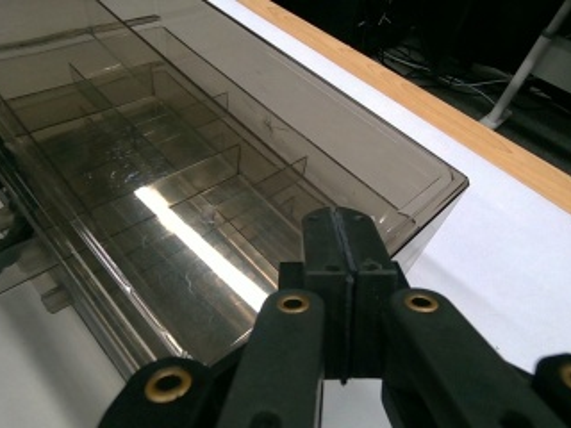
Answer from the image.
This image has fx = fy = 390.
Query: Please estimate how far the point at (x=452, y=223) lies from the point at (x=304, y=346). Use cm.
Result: 24.5 centimeters
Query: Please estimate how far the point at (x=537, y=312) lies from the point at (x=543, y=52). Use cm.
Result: 146.6 centimeters
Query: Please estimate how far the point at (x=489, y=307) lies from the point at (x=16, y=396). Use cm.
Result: 25.3 centimeters
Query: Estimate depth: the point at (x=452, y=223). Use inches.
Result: 10.9 inches
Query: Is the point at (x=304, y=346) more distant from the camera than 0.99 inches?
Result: Yes
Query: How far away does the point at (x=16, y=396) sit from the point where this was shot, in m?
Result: 0.173 meters
